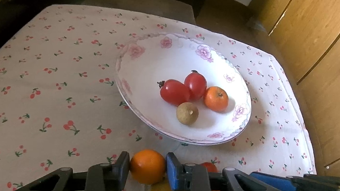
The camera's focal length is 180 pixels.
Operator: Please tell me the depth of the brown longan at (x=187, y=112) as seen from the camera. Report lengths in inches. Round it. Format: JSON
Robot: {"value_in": 8}
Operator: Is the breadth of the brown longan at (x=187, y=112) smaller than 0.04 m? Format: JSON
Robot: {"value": true}
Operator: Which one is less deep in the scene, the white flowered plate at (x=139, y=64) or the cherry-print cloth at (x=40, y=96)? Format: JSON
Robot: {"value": "cherry-print cloth"}
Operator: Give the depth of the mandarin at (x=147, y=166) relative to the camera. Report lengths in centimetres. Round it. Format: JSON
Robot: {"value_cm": 14}
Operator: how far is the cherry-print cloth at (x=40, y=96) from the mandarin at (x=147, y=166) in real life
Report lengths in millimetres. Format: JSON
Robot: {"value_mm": 157}
